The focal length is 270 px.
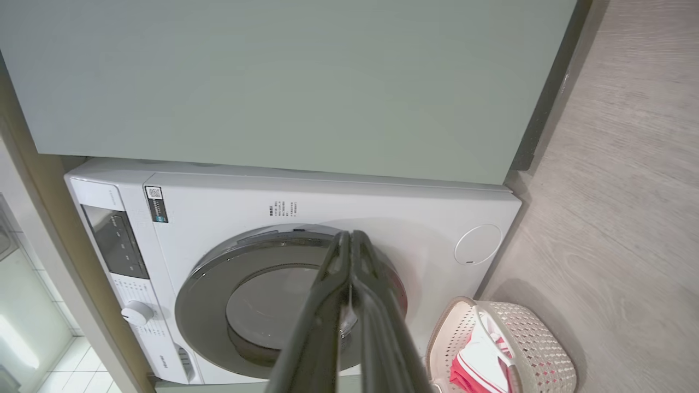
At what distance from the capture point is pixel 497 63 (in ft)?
1.403

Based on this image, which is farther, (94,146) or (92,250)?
(92,250)

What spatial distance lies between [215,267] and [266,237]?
4.46 inches

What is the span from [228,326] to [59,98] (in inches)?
20.30

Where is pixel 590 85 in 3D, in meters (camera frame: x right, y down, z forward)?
(0.436, -0.242, 0.464)

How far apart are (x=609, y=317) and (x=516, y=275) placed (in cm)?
20.6

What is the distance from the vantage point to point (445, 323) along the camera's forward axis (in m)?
0.642

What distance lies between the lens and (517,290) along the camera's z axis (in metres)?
0.613

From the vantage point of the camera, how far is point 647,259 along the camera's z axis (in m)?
0.372

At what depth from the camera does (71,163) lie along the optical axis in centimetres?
44.2

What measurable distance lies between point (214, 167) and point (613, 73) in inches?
27.53

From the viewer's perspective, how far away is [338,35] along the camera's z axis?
37.6 centimetres

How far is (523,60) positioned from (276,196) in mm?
478

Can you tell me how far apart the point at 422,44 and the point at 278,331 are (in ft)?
2.251

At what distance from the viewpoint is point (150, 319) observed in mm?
597

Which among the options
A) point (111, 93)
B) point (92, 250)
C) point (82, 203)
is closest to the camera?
point (111, 93)

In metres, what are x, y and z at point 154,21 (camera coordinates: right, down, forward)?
(-0.257, -0.259, 0.333)

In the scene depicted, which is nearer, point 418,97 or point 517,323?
point 418,97

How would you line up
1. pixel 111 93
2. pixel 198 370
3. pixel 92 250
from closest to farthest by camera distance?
1. pixel 111 93
2. pixel 92 250
3. pixel 198 370

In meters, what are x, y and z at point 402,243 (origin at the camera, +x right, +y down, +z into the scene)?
(0.112, 0.052, 0.573)

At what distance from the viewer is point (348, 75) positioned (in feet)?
1.326

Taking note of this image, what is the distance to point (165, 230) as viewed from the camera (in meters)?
0.478
